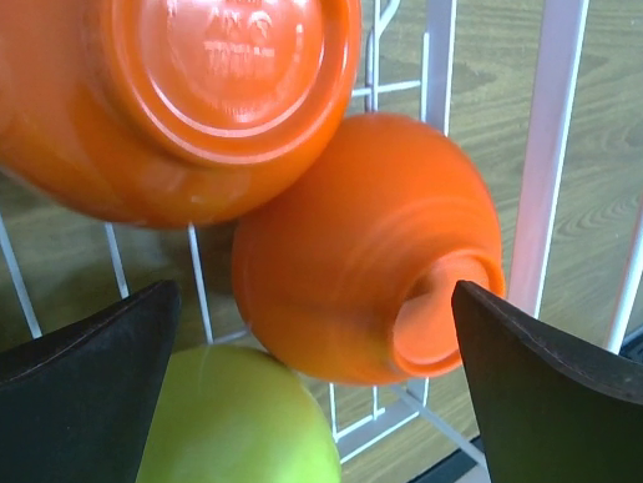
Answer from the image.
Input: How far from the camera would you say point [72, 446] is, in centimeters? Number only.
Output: 9.3
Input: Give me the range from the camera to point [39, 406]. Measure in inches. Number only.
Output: 3.3
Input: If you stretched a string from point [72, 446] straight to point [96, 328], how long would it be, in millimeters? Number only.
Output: 23
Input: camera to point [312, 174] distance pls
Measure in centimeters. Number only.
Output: 15.8
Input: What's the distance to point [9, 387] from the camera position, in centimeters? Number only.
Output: 7.5
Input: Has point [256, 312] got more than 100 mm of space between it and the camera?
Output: Yes
